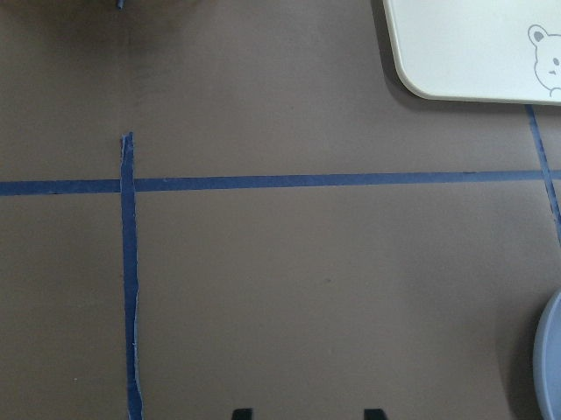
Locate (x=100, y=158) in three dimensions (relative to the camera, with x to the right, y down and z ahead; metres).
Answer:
(-0.129, -0.038, 0.292)

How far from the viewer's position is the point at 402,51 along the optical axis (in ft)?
1.26

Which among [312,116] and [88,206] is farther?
[312,116]

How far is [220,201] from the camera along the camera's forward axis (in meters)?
0.31

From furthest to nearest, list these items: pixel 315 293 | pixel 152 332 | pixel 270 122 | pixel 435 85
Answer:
pixel 435 85 → pixel 270 122 → pixel 315 293 → pixel 152 332

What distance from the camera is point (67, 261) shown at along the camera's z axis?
27.1 centimetres

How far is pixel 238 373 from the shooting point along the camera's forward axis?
0.28 m

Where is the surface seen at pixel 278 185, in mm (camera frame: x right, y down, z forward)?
(-2, -22, 325)

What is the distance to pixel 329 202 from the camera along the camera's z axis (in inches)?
13.17

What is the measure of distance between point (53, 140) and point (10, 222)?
0.06 metres

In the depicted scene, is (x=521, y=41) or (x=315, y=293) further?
(x=521, y=41)

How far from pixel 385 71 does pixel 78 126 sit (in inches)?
10.58

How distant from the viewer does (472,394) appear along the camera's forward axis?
1.095ft

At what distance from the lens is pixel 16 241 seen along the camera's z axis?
0.27 metres

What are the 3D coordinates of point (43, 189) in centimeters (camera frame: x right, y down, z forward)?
(-16.1, -1.6, 27.6)

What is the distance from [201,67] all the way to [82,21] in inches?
3.69

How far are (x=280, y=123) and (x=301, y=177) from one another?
4.9 centimetres

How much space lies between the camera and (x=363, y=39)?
1.258 feet

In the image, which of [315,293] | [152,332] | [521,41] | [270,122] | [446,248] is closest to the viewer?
[152,332]

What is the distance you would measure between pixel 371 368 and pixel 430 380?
54 millimetres

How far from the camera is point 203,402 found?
0.27 meters

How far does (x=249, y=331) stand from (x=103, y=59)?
23.1 centimetres
